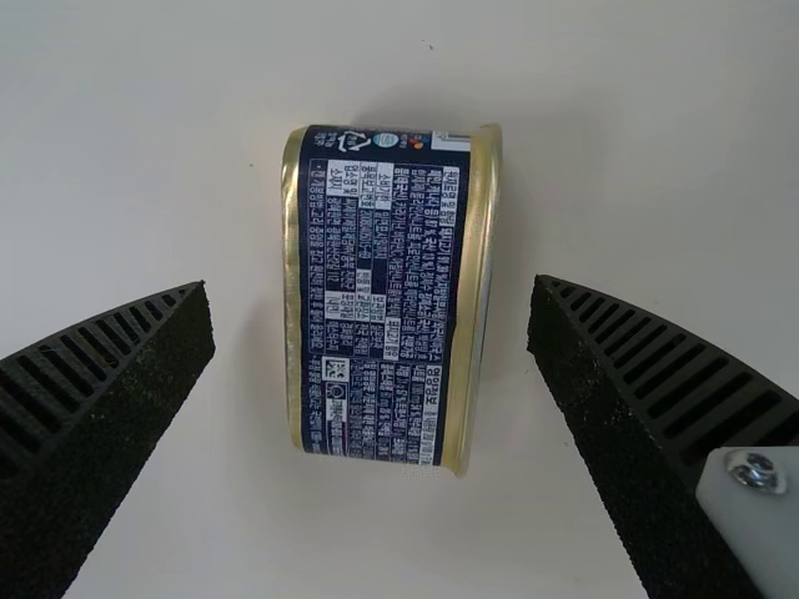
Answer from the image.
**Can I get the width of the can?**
~5.1 centimetres

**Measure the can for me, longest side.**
~8.9 centimetres

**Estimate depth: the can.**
~11.5 centimetres

